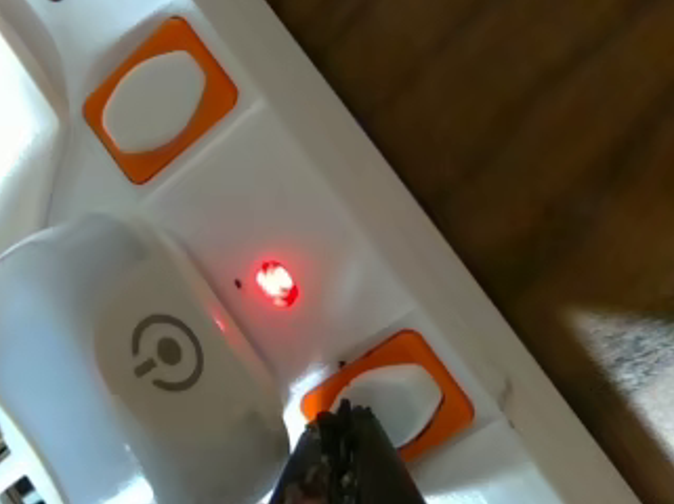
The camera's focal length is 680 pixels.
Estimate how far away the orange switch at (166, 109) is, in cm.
9.8
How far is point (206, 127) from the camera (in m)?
0.095
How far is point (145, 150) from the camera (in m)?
0.098
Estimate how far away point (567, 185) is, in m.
0.093
